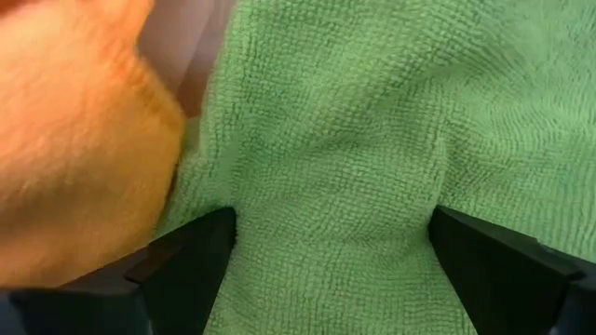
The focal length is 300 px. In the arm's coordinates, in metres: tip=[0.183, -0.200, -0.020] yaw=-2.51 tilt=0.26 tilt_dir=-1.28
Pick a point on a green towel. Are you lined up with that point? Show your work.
Green towel: at (396, 106)
Going straight down, the gripper lands at: (328, 223)
Offset right in the picture ~ 0.022 m
Offset up in the picture ~ 0.041 m
Picture right, in the arm's axes = (cos(yaw), sin(yaw)) = (cos(-2.51), sin(-2.51)) = (-0.807, -0.590)
Picture up, in the arm's axes = (-sin(yaw), cos(yaw)) = (0.590, -0.807)
Move = offset right * picture right + offset up * picture up = 0.022 * (-0.807, -0.590) + 0.041 * (0.590, -0.807) = (0.006, -0.046) m
Goal = tip + move = (0.183, -0.200) + (0.006, -0.046) = (0.189, -0.246) m
Length of the move = sqrt(0.006**2 + (-0.046)**2) = 0.046 m
Lined up (within 0.02 m)? 0.046 >= 0.02, so no
